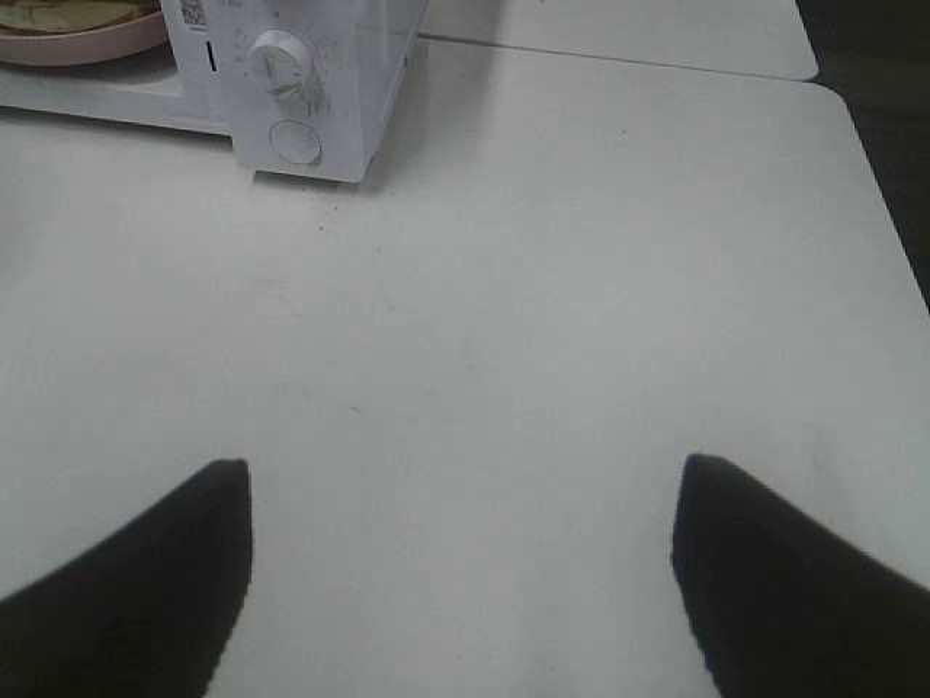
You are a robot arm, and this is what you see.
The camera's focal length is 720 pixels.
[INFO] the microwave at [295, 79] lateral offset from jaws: 96 mm to the left
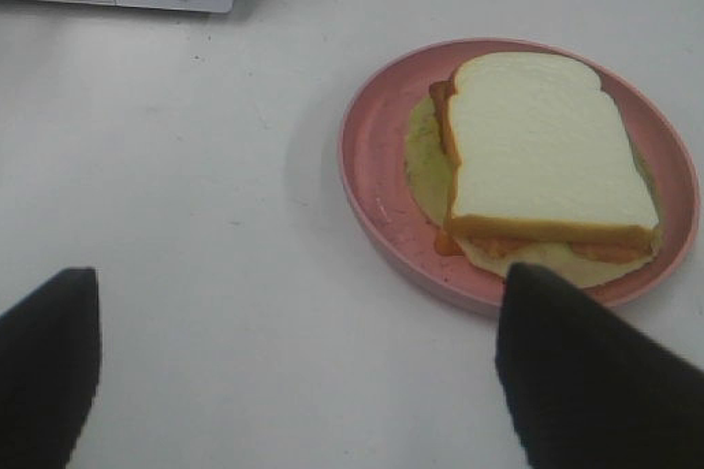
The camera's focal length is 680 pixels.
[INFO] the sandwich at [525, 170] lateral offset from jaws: 131 mm to the right
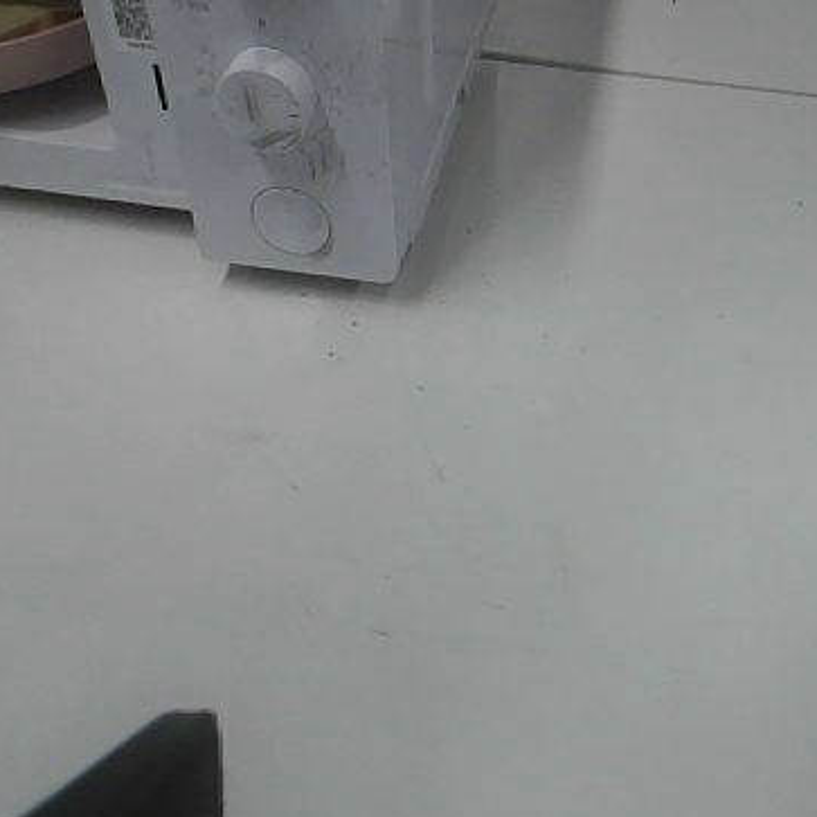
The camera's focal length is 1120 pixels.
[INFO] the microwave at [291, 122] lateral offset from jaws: 96 mm to the left
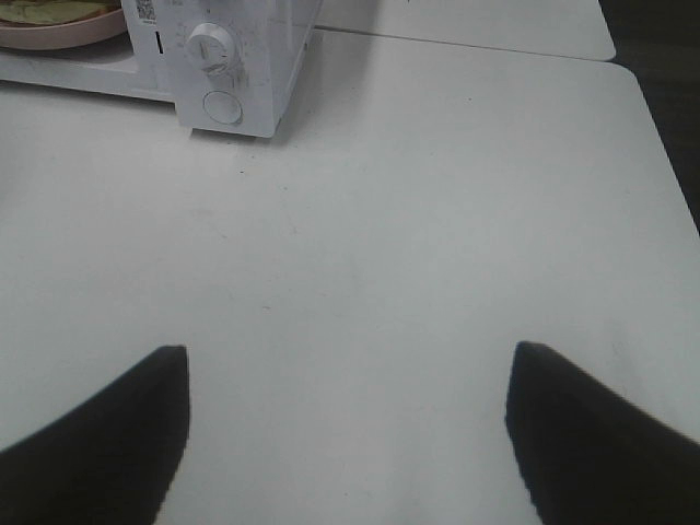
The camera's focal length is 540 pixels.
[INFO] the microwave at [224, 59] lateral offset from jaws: 94 mm to the left
